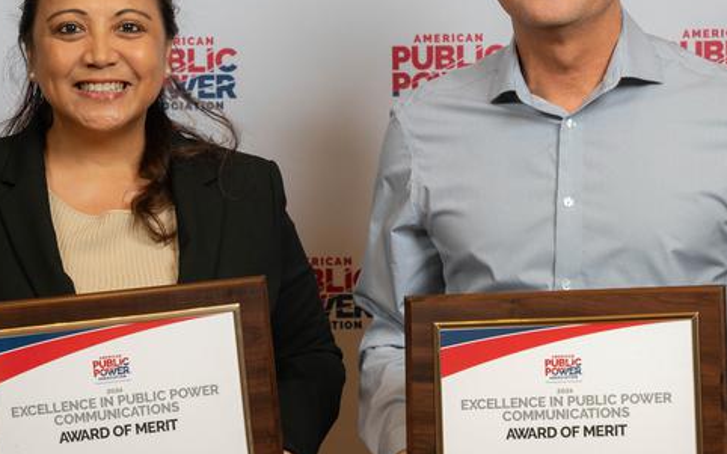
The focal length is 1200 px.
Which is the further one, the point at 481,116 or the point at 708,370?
the point at 481,116

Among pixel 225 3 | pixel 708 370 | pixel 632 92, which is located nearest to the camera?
pixel 708 370

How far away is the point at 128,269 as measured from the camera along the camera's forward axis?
1541mm

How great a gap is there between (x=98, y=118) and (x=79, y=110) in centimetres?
3

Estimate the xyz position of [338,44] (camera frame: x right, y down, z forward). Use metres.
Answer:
(-0.05, -0.39, 2.54)

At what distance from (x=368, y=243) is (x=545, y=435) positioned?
1.62 feet

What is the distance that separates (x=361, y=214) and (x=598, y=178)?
107 centimetres

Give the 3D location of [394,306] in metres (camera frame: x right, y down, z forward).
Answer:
(0.04, 0.11, 1.70)

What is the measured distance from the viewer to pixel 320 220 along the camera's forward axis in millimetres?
2583

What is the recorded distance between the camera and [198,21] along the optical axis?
8.30ft

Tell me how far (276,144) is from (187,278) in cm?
108

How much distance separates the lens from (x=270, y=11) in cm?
253

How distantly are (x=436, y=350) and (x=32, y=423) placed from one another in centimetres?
47

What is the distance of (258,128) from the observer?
2.56 metres

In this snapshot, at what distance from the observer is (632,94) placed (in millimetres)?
1580

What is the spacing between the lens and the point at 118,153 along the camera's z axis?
1.64 m

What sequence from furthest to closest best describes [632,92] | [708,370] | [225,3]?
1. [225,3]
2. [632,92]
3. [708,370]

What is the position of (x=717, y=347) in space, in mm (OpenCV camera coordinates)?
(384, 131, 1318)

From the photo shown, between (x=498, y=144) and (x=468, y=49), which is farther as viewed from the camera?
(x=468, y=49)

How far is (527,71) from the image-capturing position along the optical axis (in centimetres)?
162

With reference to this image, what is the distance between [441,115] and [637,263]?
0.34 m

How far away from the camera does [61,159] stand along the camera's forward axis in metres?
1.64
